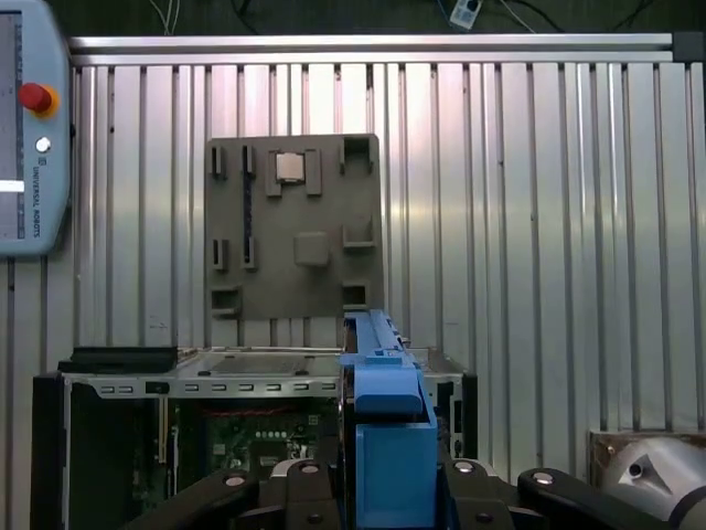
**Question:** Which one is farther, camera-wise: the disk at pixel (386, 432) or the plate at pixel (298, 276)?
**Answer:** the plate

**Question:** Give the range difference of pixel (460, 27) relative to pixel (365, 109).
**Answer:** about 33.7in

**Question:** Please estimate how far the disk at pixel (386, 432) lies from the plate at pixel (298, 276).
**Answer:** about 16.3in

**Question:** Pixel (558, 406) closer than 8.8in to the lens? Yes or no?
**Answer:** no

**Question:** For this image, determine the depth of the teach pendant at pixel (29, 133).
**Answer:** about 19.5in

